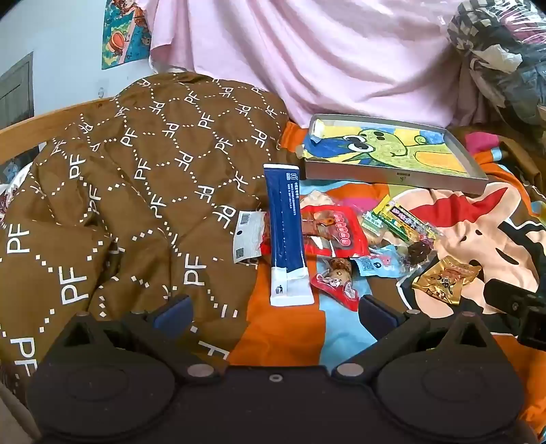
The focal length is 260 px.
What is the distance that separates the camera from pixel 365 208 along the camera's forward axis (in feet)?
1.198

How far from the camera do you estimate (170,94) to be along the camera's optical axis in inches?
15.99

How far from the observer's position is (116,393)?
0.043 meters

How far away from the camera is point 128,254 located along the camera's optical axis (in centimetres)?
22.2

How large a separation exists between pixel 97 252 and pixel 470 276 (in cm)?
41.0

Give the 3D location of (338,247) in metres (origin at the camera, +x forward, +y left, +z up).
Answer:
(0.294, -0.073, -0.014)

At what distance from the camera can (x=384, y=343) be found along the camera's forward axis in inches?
2.80

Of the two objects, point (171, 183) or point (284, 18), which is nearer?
point (171, 183)

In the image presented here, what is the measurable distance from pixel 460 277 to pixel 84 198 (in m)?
0.458

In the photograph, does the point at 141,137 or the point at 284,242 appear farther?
the point at 141,137

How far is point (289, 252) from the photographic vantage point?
0.871 ft

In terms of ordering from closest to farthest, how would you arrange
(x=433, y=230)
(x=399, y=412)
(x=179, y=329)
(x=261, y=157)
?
1. (x=399, y=412)
2. (x=179, y=329)
3. (x=433, y=230)
4. (x=261, y=157)

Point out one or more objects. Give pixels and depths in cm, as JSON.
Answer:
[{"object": "blue stick pack", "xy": [285, 232], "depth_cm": 27.5}]

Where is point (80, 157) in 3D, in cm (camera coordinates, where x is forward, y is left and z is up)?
(23.5, 24.0, 9.5)

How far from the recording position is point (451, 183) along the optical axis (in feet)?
1.172

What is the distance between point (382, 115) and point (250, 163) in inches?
15.19

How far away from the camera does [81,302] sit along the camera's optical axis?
6.05 inches

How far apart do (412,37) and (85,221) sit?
2.703 ft
